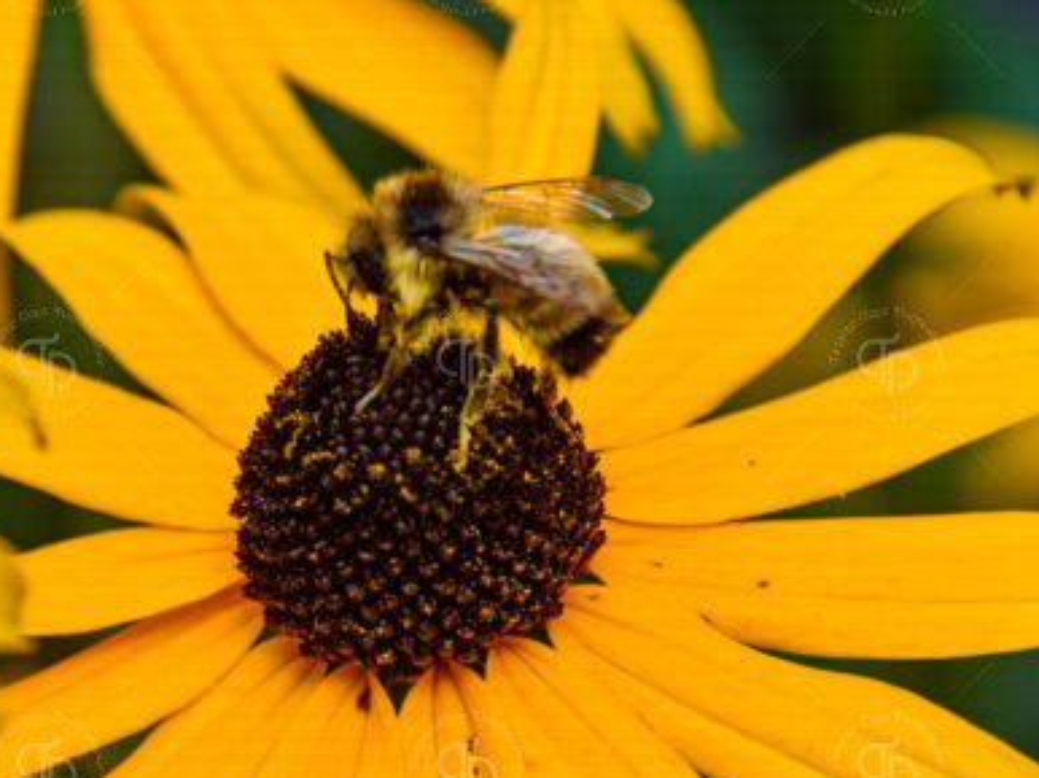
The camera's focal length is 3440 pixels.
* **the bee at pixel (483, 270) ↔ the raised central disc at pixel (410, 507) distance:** 0.5 inches
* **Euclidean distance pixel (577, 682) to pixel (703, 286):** 0.9 inches
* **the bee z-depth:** 6.3 inches
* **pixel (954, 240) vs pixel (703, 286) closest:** pixel (703, 286)
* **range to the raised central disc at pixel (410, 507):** 6.2 inches
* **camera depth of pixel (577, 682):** 6.2 inches
